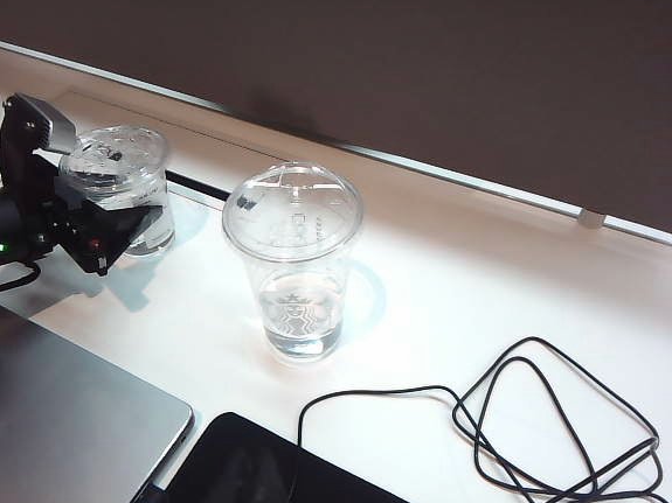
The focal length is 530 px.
Q1. the taller cup at <293, 217>, width
In meters, please.
A1. The breadth of the taller cup at <293, 217> is about 0.078 m.

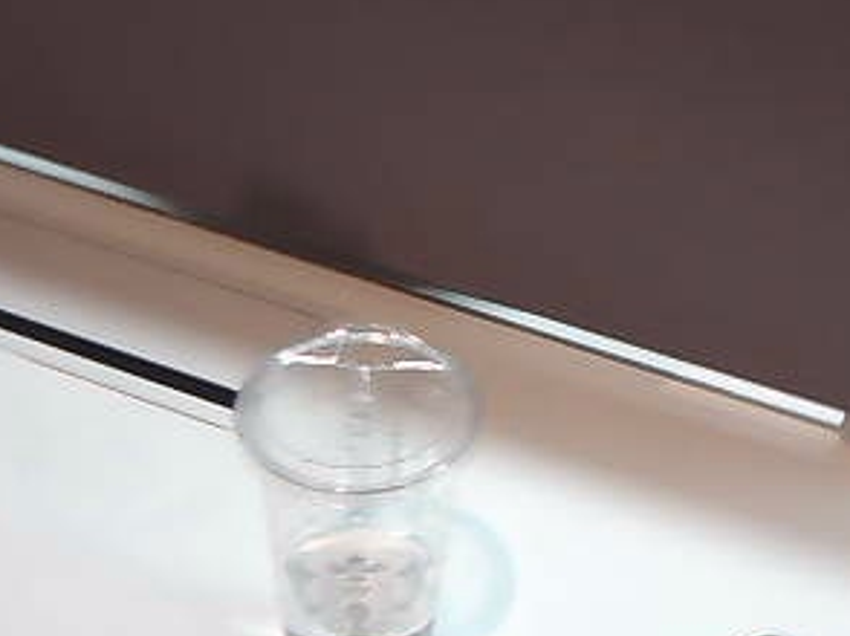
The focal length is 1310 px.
Q2. the cup lid at <357, 409>, width
In meters, please.
A2. The breadth of the cup lid at <357, 409> is about 0.092 m.

